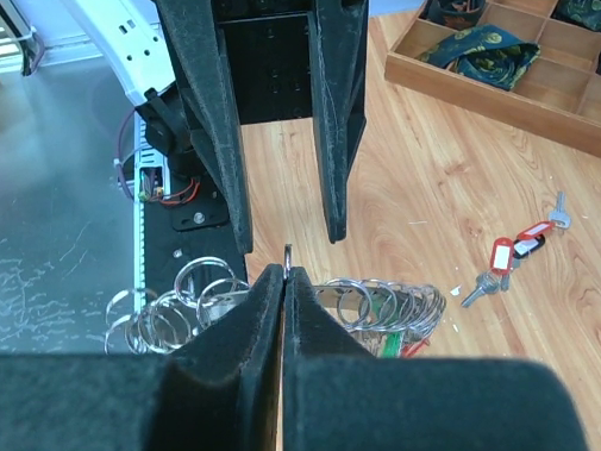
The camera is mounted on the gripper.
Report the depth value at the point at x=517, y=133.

616 mm.

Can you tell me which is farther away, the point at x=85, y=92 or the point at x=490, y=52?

The point at x=85, y=92.

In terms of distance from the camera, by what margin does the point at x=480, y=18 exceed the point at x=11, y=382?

622 mm.

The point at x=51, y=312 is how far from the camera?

527 mm.

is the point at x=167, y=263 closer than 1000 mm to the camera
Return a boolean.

True

